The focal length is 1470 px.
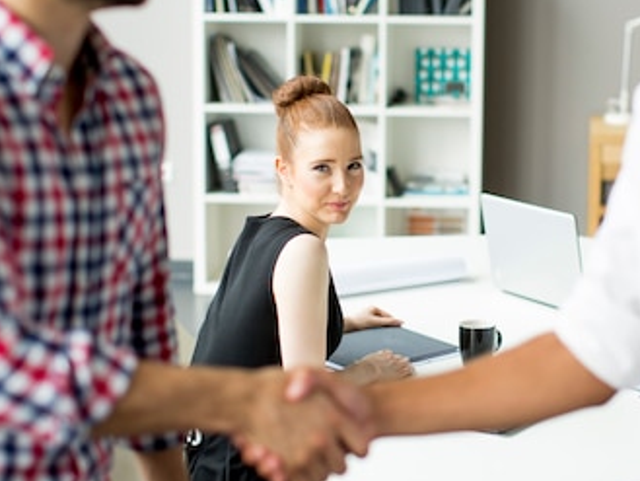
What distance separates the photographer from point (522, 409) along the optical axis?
1858 millimetres

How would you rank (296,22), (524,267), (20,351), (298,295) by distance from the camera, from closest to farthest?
(20,351)
(298,295)
(524,267)
(296,22)

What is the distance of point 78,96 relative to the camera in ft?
5.73

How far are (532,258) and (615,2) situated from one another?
403 cm

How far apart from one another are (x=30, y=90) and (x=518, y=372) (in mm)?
698

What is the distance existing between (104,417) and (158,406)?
7cm

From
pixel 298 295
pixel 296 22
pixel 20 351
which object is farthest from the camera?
pixel 296 22

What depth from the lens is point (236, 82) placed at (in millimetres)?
7030

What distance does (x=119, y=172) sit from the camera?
5.61 feet

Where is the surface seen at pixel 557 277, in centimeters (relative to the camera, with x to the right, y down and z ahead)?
(55, 9, 337)

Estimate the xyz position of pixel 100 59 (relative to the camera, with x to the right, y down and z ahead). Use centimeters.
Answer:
(-26, -22, 177)

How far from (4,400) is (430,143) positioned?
585cm

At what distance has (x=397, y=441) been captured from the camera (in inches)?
99.6

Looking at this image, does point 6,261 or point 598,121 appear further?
point 598,121

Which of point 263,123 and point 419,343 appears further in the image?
point 263,123

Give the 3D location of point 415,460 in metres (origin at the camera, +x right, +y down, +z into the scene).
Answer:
(0.16, 0.37, 2.46)

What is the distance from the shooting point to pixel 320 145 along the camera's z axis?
10.3ft

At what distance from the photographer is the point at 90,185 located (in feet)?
5.48

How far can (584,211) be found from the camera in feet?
24.4

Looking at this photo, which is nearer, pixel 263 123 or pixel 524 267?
pixel 524 267

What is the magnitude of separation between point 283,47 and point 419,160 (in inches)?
34.3

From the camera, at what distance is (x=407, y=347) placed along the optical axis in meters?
3.06

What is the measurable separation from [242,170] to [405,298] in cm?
362
